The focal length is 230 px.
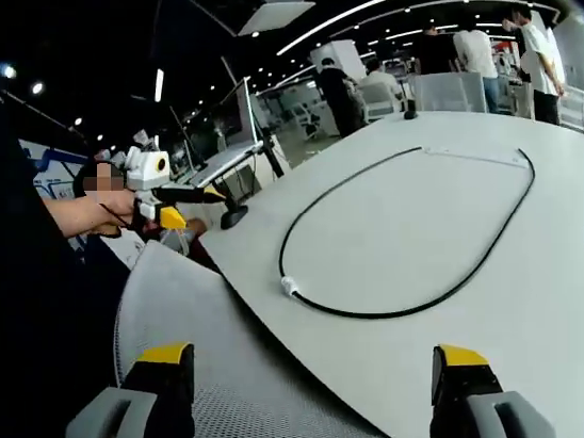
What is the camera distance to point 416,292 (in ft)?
0.759

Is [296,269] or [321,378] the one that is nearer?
[321,378]

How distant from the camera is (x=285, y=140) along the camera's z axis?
17.932 ft

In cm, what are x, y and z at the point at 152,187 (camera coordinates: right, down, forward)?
(-25.0, -6.2, 34.8)

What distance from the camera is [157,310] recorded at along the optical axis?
25.7 centimetres

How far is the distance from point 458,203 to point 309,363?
0.355 meters

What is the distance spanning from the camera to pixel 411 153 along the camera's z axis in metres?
0.563

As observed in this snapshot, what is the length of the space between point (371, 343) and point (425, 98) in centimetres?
135.4

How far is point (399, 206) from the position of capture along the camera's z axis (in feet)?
1.279

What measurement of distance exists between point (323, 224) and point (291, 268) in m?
0.121

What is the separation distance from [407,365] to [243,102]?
0.788 metres

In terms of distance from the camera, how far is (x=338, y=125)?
3596 millimetres

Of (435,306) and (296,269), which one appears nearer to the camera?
(435,306)

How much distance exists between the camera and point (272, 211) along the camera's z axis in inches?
23.99

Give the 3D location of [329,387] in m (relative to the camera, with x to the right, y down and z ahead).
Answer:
(0.037, 0.171, 0.181)

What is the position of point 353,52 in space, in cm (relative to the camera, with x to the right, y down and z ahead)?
(149.9, -443.0, 459.1)

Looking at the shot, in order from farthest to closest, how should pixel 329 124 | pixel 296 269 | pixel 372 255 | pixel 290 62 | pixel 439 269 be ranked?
1. pixel 290 62
2. pixel 329 124
3. pixel 296 269
4. pixel 372 255
5. pixel 439 269

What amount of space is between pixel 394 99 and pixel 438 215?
2785 mm

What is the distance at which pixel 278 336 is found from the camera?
0.267m

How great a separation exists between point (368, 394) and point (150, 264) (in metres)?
0.376

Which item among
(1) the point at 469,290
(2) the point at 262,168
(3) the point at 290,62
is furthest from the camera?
(3) the point at 290,62

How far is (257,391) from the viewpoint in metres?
0.192

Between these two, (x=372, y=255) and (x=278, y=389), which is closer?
(x=278, y=389)
